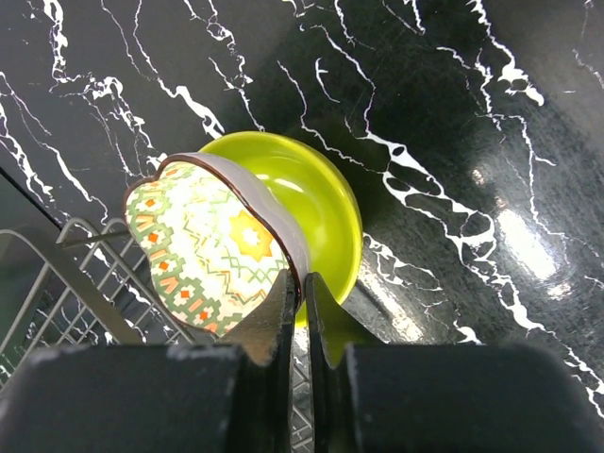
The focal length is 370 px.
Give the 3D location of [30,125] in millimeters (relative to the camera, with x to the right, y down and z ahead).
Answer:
(-238, -90, 316)

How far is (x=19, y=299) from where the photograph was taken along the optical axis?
41.2 centimetres

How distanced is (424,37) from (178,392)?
20.8 centimetres

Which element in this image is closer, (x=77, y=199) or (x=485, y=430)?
(x=485, y=430)

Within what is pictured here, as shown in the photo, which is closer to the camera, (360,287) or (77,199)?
(360,287)

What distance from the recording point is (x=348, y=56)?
20.6 centimetres

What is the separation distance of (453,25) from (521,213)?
0.345 feet

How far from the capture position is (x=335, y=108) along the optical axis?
218 mm

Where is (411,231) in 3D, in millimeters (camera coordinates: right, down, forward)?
(65, 1, 226)

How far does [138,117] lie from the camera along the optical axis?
27.1 centimetres

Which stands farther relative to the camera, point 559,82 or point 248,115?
point 248,115

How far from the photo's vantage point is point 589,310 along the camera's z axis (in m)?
0.20

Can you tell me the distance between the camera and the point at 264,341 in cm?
7.8

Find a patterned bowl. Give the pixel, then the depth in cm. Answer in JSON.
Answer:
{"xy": [202, 250], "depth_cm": 18.5}

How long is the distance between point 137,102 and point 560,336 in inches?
12.52

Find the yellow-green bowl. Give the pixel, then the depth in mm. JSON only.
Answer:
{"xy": [316, 198], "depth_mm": 210}

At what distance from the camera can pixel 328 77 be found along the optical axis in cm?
21.4

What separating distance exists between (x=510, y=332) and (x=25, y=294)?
0.47 m

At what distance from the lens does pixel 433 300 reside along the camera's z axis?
23.6cm
